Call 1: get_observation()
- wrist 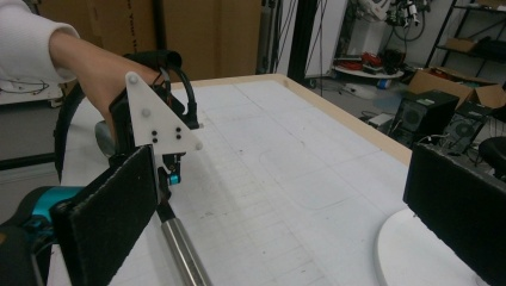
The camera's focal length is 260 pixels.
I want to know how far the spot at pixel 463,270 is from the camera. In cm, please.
27
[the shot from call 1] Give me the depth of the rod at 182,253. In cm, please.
25
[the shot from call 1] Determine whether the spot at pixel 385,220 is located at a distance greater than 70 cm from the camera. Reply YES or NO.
NO
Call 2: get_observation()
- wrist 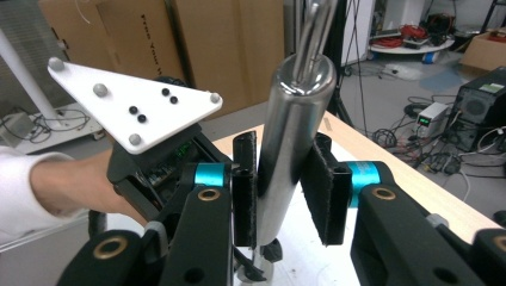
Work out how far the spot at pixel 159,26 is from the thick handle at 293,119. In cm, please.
164
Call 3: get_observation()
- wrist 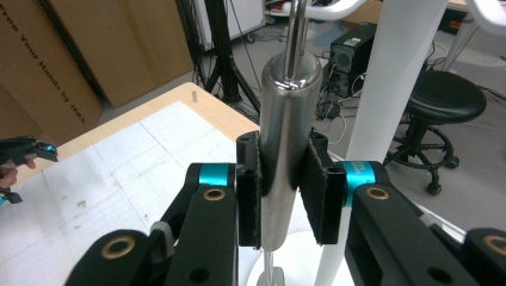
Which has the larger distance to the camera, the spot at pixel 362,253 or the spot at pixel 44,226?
spot at pixel 44,226
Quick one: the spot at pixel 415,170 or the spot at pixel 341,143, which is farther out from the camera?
spot at pixel 341,143
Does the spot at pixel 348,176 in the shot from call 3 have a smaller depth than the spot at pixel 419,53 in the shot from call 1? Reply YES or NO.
YES
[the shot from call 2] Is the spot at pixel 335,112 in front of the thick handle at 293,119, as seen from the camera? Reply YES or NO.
NO
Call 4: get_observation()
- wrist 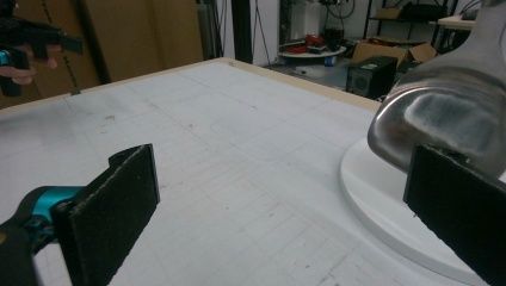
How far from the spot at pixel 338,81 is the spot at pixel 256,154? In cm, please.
244
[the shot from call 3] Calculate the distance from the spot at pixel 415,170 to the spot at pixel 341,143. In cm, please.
39
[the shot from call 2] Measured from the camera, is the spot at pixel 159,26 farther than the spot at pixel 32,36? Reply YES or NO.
NO
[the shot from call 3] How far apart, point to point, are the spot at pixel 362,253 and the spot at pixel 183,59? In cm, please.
233
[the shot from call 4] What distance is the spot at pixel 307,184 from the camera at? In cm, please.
29
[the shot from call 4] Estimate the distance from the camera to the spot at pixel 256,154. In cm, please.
34
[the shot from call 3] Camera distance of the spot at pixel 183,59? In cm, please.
219
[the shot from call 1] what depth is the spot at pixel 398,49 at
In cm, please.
334
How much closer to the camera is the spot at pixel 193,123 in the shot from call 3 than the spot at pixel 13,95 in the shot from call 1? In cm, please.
106
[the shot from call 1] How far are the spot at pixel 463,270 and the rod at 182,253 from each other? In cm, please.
29
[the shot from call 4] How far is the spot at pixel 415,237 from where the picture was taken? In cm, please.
21
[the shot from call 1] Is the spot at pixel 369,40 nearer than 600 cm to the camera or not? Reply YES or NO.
YES
